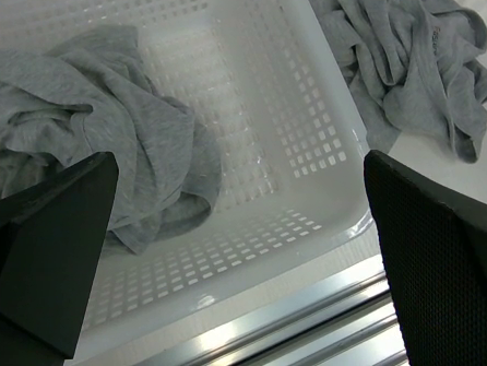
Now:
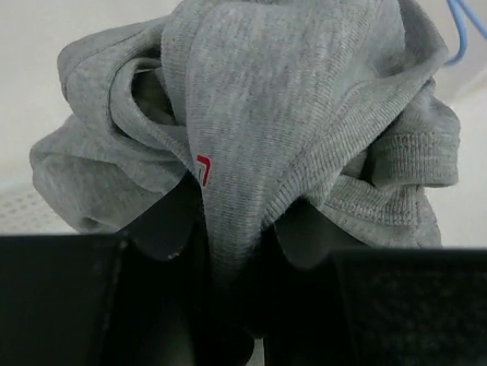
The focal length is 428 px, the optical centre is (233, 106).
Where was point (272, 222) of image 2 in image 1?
on the gripper
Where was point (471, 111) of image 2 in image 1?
out of view
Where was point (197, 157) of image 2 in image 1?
moved
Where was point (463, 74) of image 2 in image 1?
out of view
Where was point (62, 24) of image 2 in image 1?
out of view
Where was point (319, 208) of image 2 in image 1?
on the gripper
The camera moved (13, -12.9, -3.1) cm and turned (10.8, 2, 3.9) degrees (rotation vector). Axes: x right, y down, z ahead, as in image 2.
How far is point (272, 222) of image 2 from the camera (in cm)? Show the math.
Match in image 1: it moves with the camera, so can't triangulate
Depth ≈ 8.6 cm
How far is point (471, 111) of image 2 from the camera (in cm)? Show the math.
Match in image 1: out of view, so can't triangulate
Depth ≈ 60.8 cm
